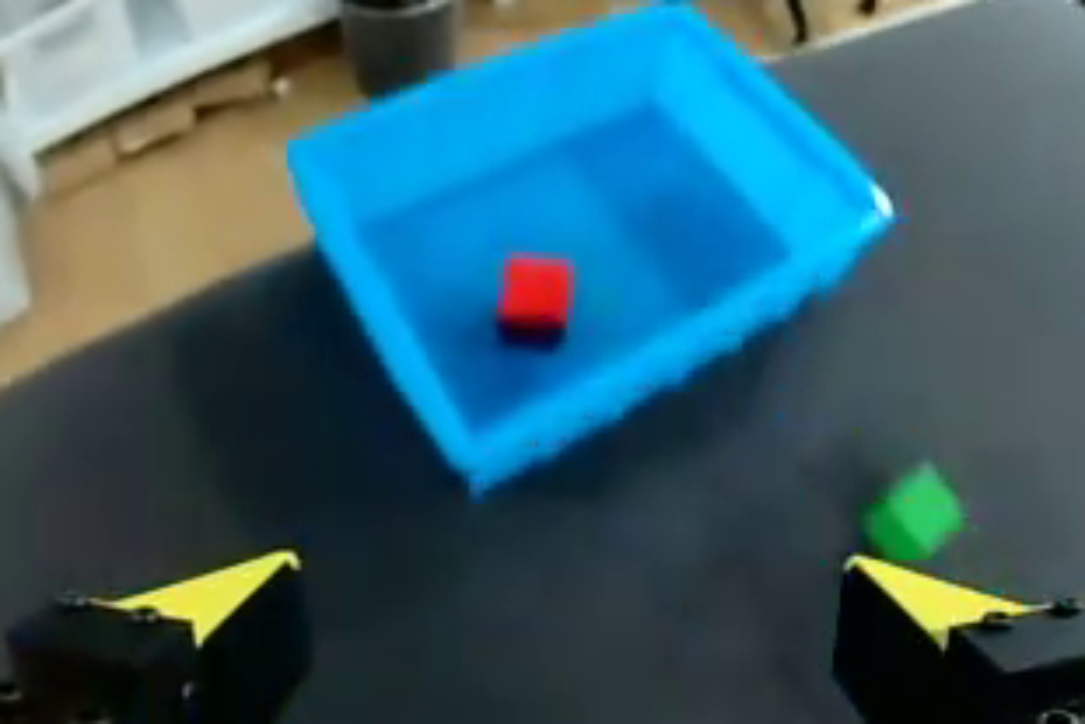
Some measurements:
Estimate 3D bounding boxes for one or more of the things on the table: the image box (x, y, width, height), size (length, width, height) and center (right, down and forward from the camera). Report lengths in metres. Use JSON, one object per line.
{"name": "green cube", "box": [864, 465, 102, 102], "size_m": [0.035, 0.034, 0.029], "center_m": [0.165, 0.076, 0.301]}

